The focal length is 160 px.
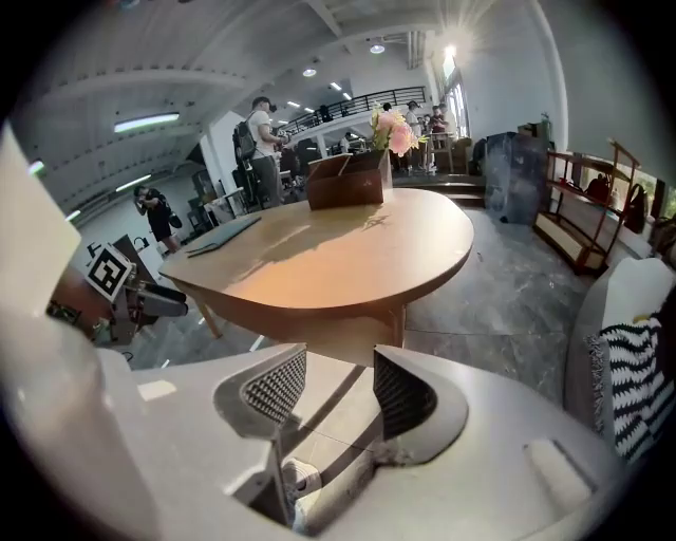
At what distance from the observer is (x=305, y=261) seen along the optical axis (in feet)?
0.558

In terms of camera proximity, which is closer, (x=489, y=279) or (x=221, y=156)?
(x=489, y=279)

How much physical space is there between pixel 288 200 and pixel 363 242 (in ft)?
10.282

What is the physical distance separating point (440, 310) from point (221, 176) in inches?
193.80

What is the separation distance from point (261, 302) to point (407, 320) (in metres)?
0.572

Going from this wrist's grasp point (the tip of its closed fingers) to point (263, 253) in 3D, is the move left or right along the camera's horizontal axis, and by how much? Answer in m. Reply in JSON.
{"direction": "left", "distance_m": 0.107}

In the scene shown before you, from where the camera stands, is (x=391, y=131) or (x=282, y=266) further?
(x=391, y=131)

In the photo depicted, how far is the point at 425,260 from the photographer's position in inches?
5.04

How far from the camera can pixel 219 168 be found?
3.008m

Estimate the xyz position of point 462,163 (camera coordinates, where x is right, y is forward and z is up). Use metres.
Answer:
(2.261, 2.240, 1.971)

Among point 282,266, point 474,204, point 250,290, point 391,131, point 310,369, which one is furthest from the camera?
point 474,204

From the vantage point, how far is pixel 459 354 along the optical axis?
0.406 meters

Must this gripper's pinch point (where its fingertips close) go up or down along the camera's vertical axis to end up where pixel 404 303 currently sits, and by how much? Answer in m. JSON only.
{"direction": "up", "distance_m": 0.028}

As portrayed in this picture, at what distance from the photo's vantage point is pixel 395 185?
2.059 metres

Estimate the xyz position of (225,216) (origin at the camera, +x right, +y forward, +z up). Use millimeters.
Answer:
(-2853, 3338, 1293)

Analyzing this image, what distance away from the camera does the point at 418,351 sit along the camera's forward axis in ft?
1.510

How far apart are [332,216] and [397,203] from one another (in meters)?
0.132

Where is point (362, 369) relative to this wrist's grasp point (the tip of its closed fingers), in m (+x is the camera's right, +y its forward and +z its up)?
(0.075, 0.348, -0.266)

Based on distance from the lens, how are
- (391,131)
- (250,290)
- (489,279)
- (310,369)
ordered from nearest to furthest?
(250,290)
(391,131)
(310,369)
(489,279)

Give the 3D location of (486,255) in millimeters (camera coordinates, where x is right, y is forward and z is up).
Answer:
(864, 757, 79)

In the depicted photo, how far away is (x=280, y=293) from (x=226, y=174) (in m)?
4.818

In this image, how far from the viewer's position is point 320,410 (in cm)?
36.9

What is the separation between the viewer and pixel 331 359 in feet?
1.645

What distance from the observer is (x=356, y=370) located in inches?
17.96

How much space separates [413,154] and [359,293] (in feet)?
12.779

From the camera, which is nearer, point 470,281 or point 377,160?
point 377,160

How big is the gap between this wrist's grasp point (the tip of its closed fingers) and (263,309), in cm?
6.6
